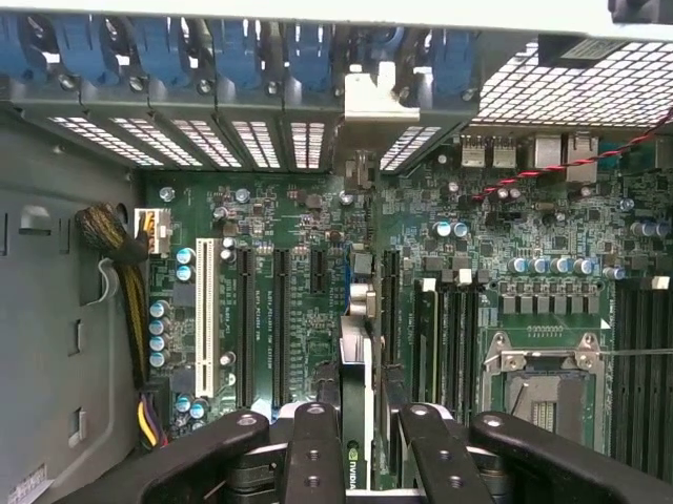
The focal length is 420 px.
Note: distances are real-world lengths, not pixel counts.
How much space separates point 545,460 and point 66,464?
7.10 inches

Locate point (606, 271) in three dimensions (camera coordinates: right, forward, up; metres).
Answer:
(0.164, 0.249, -0.009)

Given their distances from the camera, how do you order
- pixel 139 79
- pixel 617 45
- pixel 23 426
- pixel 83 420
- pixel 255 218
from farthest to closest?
1. pixel 255 218
2. pixel 83 420
3. pixel 23 426
4. pixel 139 79
5. pixel 617 45

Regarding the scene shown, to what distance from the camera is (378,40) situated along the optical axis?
117 mm

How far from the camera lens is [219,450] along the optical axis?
0.290 ft

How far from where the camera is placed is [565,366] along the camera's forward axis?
0.809ft

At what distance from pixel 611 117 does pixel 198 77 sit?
0.185 meters

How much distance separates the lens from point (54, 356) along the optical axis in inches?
6.28

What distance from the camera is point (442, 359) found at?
0.789ft

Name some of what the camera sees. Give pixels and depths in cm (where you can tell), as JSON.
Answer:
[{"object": "gpu", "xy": [355, 314]}, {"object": "green motherboard", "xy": [526, 243], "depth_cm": 24.5}, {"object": "CPU socket", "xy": [542, 377], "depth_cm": 24.5}]

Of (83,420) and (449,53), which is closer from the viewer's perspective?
(449,53)

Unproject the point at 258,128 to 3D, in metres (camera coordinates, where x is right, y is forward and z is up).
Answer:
(-0.028, 0.149, 0.047)

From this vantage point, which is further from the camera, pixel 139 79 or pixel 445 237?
pixel 445 237

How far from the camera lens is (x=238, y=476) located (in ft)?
0.305

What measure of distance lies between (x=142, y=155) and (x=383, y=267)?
137mm

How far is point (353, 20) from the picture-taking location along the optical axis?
8.7cm

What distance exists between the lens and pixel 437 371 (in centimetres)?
24.0

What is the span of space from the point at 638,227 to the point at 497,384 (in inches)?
5.00
